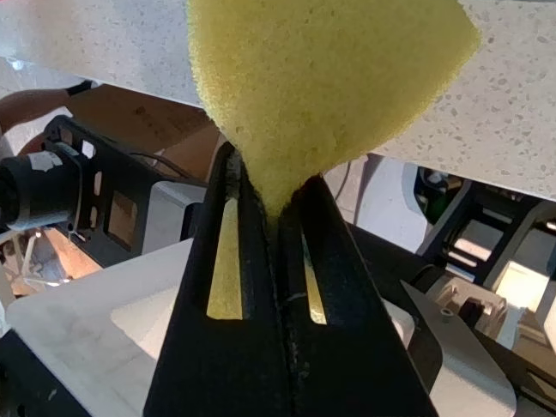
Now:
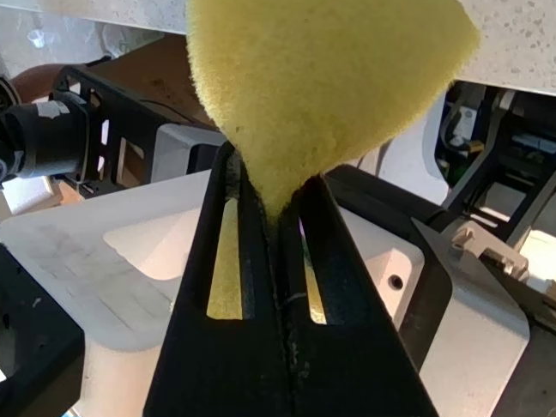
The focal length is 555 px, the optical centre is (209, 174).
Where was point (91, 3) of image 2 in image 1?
[87, 63]
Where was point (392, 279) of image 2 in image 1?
hidden
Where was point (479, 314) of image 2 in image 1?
[467, 382]
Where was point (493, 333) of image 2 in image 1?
[481, 402]
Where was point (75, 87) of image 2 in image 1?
[66, 137]
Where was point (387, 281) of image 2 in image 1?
hidden
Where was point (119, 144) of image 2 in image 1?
[112, 196]
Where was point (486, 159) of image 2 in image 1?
[464, 198]
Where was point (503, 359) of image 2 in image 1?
out of view
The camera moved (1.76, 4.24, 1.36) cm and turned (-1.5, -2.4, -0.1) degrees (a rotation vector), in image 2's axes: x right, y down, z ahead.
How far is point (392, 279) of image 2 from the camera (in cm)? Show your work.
Same point in image 1: hidden, so can't triangulate
Depth ≈ 40.2 cm
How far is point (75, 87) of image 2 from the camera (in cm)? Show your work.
Same point in image 1: (66, 137)
Lens distortion: small
Without the rotation = (66, 137) rotated by (1.5, 2.4, 0.1) degrees = (90, 123)
Disparity in y = 123 - 87 = 36 px
Pixels from centre = 123 - 174 = -51 px
Depth = (focal length × move down - pixels from centre × move ahead) / disparity = (555 × 4.24 - (-51) × 1.36) / 36 = (2353.2 - (-69.36)) / 36 = 2422.56 / 36 = 67.3 cm
